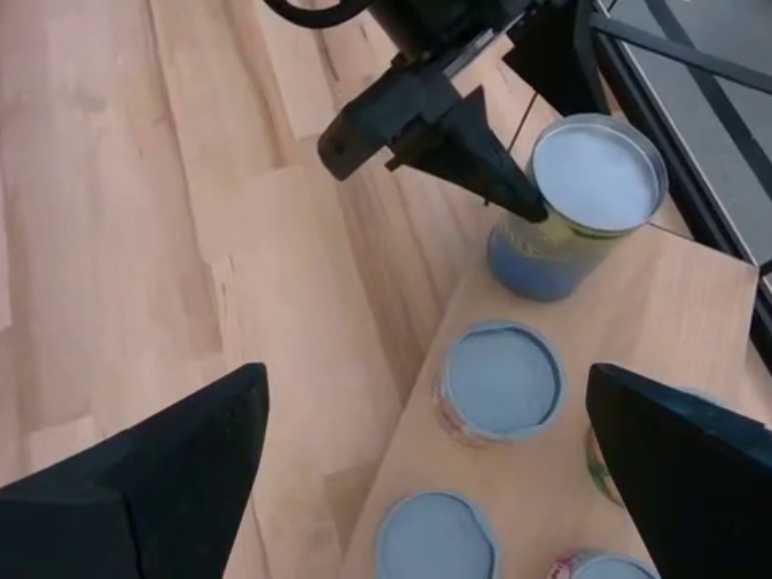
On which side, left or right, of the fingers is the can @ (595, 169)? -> right
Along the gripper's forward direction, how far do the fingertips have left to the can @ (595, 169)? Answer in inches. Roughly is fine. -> 7
